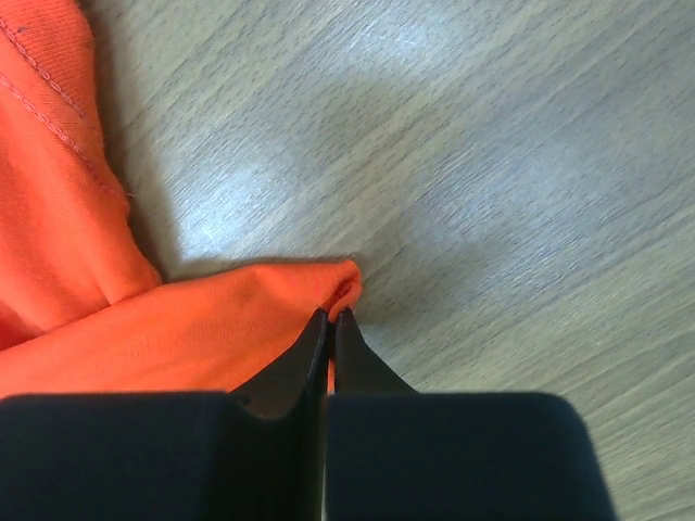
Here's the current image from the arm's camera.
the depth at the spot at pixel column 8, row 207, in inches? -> 5.5 inches.
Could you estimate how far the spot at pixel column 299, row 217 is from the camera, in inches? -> 5.6 inches.
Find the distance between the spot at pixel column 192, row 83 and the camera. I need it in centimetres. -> 13.0 centimetres.
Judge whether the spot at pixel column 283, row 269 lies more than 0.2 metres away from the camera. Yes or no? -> No.
